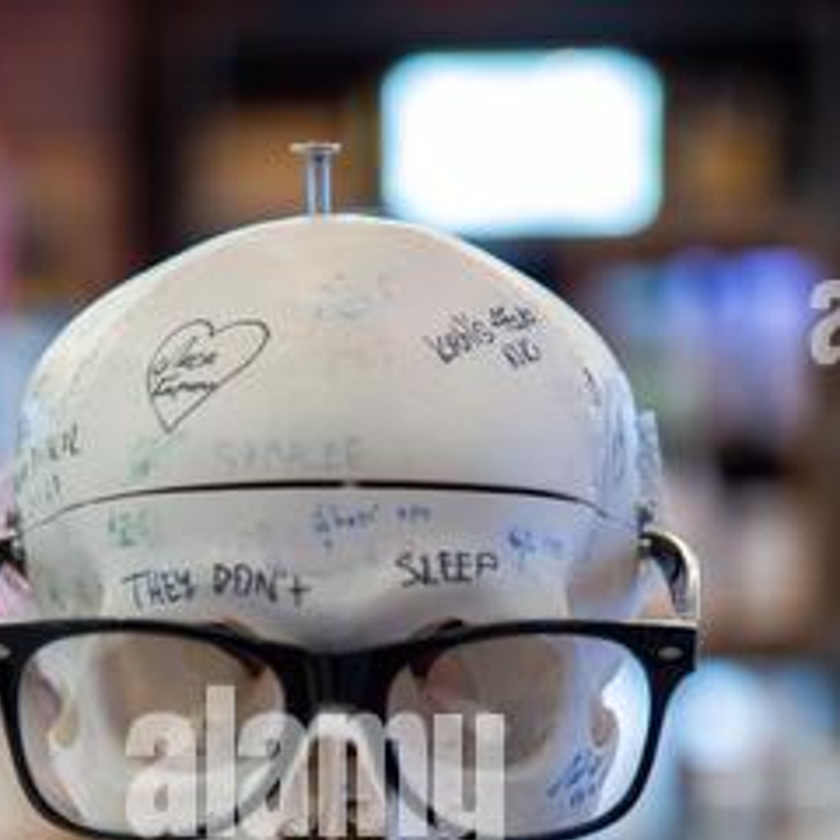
From this vantage point, how far off is the eyeglasses?
=> Looks like 33.3 inches.
What's the depth to the black eyeglass frame?
=> About 32.9 inches from the camera.
Determine whether the human skull is positioned at a distance of less than 21 inches from the camera.
=> Nope.
Report the depth value at the spot at pixel (316, 166).
=> Depth: 34.5 inches.
